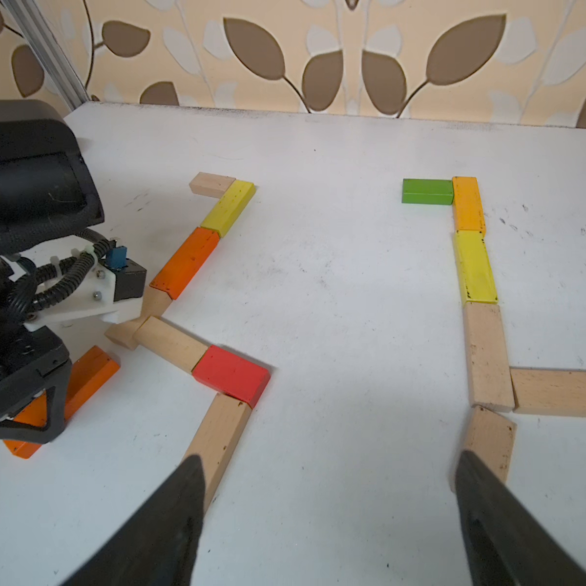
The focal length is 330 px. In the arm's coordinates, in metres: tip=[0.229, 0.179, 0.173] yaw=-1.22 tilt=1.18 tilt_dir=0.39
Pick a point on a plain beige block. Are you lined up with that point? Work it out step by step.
Plain beige block: at (579, 393)
Going straight down, the gripper lands at: (343, 542)
Gap right in the image ≈ 0.188 m
Gap up in the image ≈ 0.090 m
Image right, in the arm's axes = (cos(yaw), sin(yaw)) = (cos(-1.22), sin(-1.22)) = (0.344, -0.939)
Image up, in the arm's axes = (-sin(yaw), cos(yaw)) = (0.939, 0.344)
Move = gap right × image right + gap up × image up = 0.188 × (0.344, -0.939) + 0.090 × (0.939, 0.344) = (0.149, -0.146) m
Goal = tip + move = (0.229, 0.179) + (0.149, -0.146) = (0.378, 0.033) m
Distance to move = √(0.149² + (-0.146)²) = 0.209 m
Lined up (within 0.02 m)? 0.209 ≥ 0.02, so no
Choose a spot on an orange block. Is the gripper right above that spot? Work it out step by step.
Orange block: at (192, 255)
Going straight down, the gripper lands at: (343, 542)
Gap right in the image ≈ -0.167 m
Gap up in the image ≈ 0.252 m
Image right, in the arm's axes = (cos(yaw), sin(yaw)) = (cos(-1.22), sin(-1.22)) = (0.344, -0.939)
Image up, in the arm's axes = (-sin(yaw), cos(yaw)) = (0.939, 0.344)
Move = gap right × image right + gap up × image up = -0.167 × (0.344, -0.939) + 0.252 × (0.939, 0.344) = (0.179, 0.244) m
Goal = tip + move = (0.229, 0.179) + (0.179, 0.244) = (0.408, 0.423) m
Distance to move = √(0.179² + 0.244²) = 0.303 m
Lined up (within 0.02 m)? 0.303 ≥ 0.02, so no
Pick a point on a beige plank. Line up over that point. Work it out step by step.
Beige plank: at (485, 343)
Going straight down, the gripper lands at: (343, 542)
Gap right in the image ≈ 0.129 m
Gap up in the image ≈ 0.134 m
Image right, in the arm's axes = (cos(yaw), sin(yaw)) = (cos(-1.22), sin(-1.22)) = (0.344, -0.939)
Image up, in the arm's axes = (-sin(yaw), cos(yaw)) = (0.939, 0.344)
Move = gap right × image right + gap up × image up = 0.129 × (0.344, -0.939) + 0.134 × (0.939, 0.344) = (0.170, -0.075) m
Goal = tip + move = (0.229, 0.179) + (0.170, -0.075) = (0.399, 0.104) m
Distance to move = √(0.170² + (-0.075)²) = 0.186 m
Lined up to begin with (within 0.02 m)? 0.186 ≥ 0.02, so no
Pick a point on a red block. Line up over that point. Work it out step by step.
Red block: at (227, 373)
Going straight down, the gripper lands at: (343, 542)
Gap right in the image ≈ -0.097 m
Gap up in the image ≈ 0.111 m
Image right, in the arm's axes = (cos(yaw), sin(yaw)) = (cos(-1.22), sin(-1.22)) = (0.344, -0.939)
Image up, in the arm's axes = (-sin(yaw), cos(yaw)) = (0.939, 0.344)
Move = gap right × image right + gap up × image up = -0.097 × (0.344, -0.939) + 0.111 × (0.939, 0.344) = (0.071, 0.129) m
Goal = tip + move = (0.229, 0.179) + (0.071, 0.129) = (0.300, 0.308) m
Distance to move = √(0.071² + 0.129²) = 0.147 m
Lined up to begin with (within 0.02 m)? 0.147 ≥ 0.02, so no
